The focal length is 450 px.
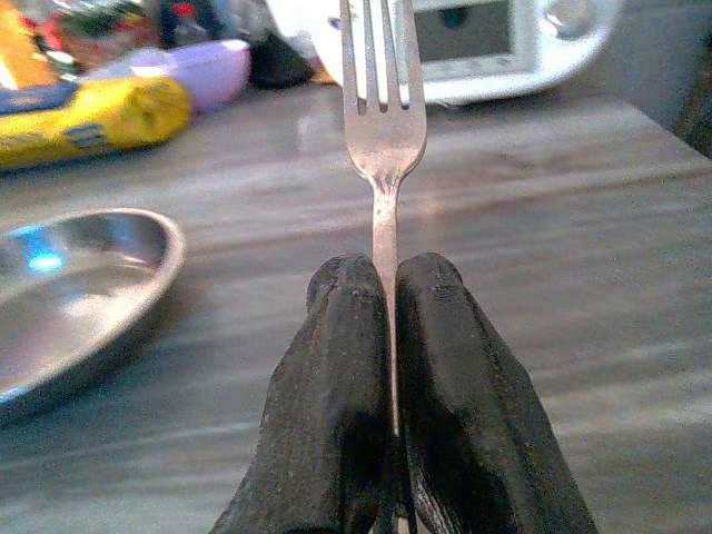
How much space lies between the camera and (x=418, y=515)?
0.069 metres

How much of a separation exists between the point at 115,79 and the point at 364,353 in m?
0.517

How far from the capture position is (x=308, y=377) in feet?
0.205

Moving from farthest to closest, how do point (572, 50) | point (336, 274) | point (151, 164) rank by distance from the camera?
point (151, 164) > point (572, 50) > point (336, 274)

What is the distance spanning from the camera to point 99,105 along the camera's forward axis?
421 mm

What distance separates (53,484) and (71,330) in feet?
0.269

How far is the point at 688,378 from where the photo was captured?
16.0 cm

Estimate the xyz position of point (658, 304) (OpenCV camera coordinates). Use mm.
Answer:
(129, 18, 192)

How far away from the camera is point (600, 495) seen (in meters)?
0.133

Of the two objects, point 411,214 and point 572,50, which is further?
point 572,50

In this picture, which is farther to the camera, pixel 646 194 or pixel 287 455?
pixel 646 194

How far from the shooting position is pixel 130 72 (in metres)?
0.557

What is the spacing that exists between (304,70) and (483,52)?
0.278m

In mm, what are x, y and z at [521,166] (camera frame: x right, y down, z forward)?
(116, -68, 317)

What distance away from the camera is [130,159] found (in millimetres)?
447

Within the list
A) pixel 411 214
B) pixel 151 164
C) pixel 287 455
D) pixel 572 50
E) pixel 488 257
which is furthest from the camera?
pixel 151 164

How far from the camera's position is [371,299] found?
7.6 cm

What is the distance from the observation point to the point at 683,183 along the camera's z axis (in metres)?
0.270

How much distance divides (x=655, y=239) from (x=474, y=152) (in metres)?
0.151

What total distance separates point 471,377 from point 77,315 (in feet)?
0.762

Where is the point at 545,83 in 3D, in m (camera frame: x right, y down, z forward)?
(0.160, -0.151, 0.380)

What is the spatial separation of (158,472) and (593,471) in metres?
0.146

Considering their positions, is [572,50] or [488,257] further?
[572,50]
